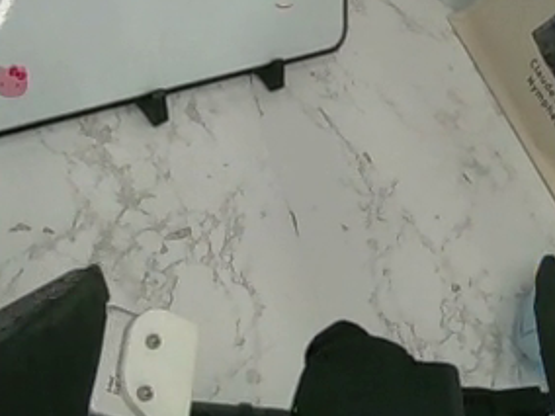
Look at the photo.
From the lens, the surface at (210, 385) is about 0.593 m away.
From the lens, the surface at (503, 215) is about 0.838 m away.
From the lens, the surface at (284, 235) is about 0.697 m away.
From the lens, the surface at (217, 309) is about 0.631 m away.
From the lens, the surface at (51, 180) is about 0.630 m away.
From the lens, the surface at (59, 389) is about 0.126 m away.
